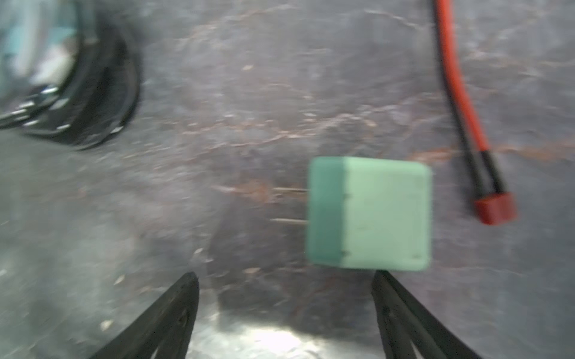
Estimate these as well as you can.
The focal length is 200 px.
Query: In this image, how far are the gripper's fingertips from the loose teal-green plug adapter at (369,214)?
A: 5.1 centimeters
B: 8.4 centimeters
C: 13.9 centimeters
D: 23.0 centimeters
Result: A
